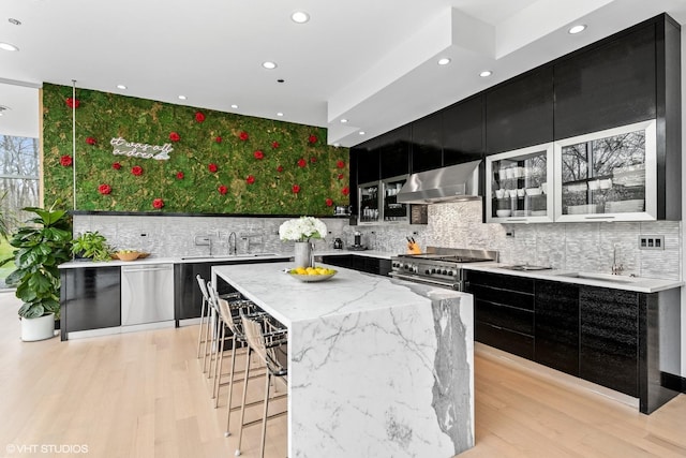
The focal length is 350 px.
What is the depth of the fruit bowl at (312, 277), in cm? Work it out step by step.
Opposite edges: (289, 274), (336, 272)
Physical size ≈ 33.7 cm
Size in pixels = √((336 − 289)² + (274 − 272)²) = 47 px
Distance from the camera = focal length × physical size ÷ size in pixels = 350 × 33.7 ÷ 47 = 251.0 cm
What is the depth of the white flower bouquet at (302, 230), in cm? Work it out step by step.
Opposite edges: (278, 230), (327, 227)
Physical size ≈ 38.1 cm
Size in pixels = √((327 − 278)² + (230 − 227)²) = 49 px
Distance from the camera = focal length × physical size ÷ size in pixels = 350 × 38.1 ÷ 49 = 272.1 cm
